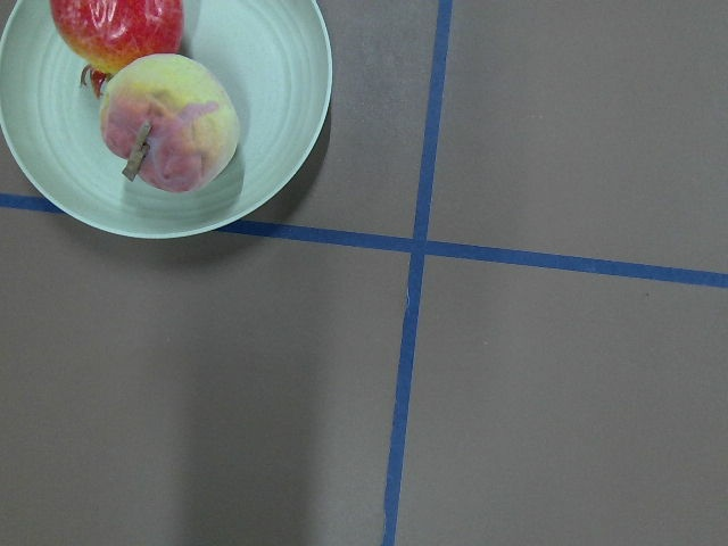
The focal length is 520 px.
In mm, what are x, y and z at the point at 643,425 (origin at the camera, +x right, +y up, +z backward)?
(201, -112, -378)

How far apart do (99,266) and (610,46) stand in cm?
41.7

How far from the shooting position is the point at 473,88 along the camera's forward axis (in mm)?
396

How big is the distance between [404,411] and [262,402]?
0.102 m

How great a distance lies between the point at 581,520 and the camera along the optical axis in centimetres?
37.2

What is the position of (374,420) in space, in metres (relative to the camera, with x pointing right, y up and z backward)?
(0.008, -0.107, -0.375)

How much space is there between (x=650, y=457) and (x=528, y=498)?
0.093m

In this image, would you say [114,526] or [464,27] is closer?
[114,526]

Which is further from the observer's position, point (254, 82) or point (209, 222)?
point (254, 82)

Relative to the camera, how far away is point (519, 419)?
14.83 inches

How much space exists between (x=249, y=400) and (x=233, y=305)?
2.72 inches

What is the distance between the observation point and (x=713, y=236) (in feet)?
1.281

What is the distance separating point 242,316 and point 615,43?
0.350 meters

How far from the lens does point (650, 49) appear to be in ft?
1.317

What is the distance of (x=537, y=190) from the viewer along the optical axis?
0.391 m

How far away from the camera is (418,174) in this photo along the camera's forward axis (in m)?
0.390

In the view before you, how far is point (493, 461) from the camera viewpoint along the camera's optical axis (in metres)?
0.374

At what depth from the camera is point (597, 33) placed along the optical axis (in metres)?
0.402

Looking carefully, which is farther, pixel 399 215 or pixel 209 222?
pixel 399 215

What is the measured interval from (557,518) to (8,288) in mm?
426

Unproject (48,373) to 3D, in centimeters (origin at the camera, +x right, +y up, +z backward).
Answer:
(-22.5, -7.3, -37.3)
